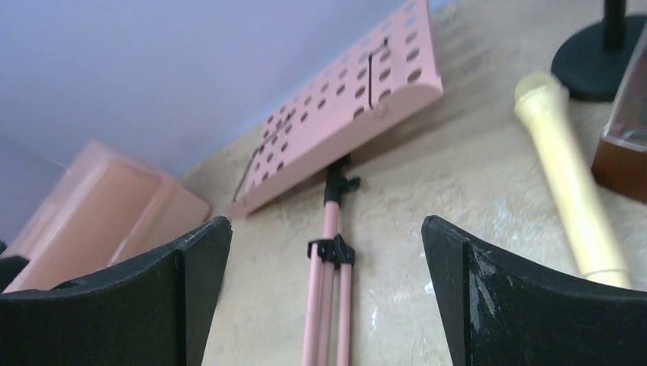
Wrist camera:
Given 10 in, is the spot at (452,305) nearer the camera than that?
Yes.
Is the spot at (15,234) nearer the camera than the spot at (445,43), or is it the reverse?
The spot at (445,43).
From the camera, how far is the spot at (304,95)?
Around 24.2 in.
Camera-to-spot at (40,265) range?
Around 19.5 in.
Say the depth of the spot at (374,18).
Around 23.9 in.
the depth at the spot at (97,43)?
Around 24.1 in.
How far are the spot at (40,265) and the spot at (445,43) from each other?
Around 27.9 in.
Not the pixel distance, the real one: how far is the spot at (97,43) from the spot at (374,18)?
Around 20.4 in.
